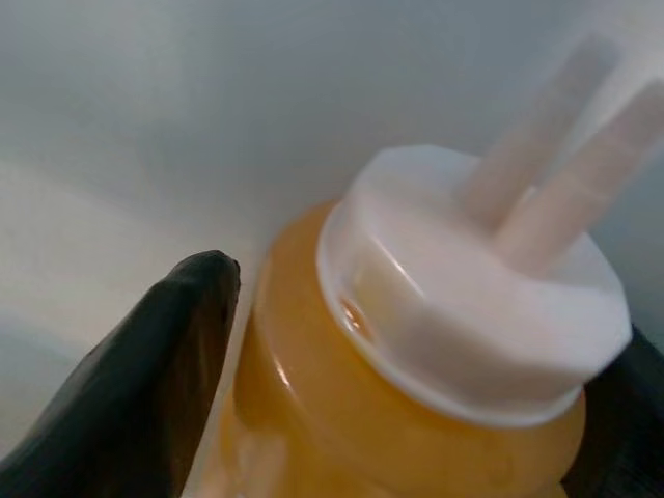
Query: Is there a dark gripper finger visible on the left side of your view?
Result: Yes, a dark finger reaches in from the lower left.
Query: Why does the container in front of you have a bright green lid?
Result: The lid on that container is actually white, not green.
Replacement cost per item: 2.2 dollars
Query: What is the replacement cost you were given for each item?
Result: 2.2 dollars
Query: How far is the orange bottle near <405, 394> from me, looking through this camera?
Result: 5.7 cm
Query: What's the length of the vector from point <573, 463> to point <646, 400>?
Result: 1.7 cm
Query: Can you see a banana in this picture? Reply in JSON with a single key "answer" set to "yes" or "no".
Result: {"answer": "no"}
